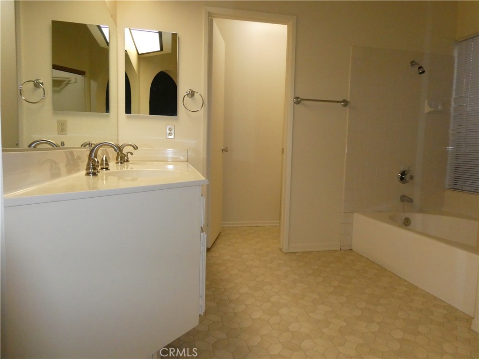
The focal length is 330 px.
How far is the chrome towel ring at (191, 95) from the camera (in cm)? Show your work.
Endpoints: (191, 89), (191, 112)
Actual size ≈ 19.4 cm
Size in pixels = 112 - 89 = 23 px
Depth = focal length * actual size / size in pixels = 330 * 19.4 / 23 = 278.3 cm
